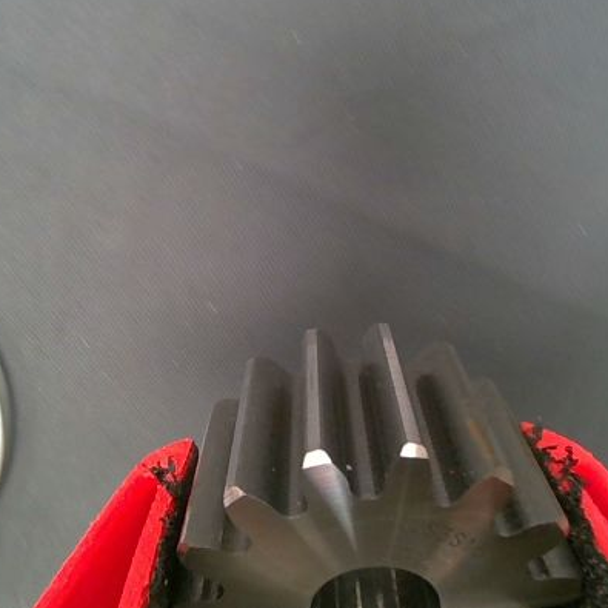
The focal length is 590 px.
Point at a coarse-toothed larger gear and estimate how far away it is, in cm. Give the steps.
Pixel: (377, 521)
Edges: (191, 496), (553, 496)
Size in the image = 553 - 191 = 362 px
True size ≈ 4.4 cm
Distance from the camera = focal length * true size / size in the image = 590 * 4.4 / 362 = 7.2 cm
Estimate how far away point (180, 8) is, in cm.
14.8
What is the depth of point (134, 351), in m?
0.18
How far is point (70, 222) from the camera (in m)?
0.16
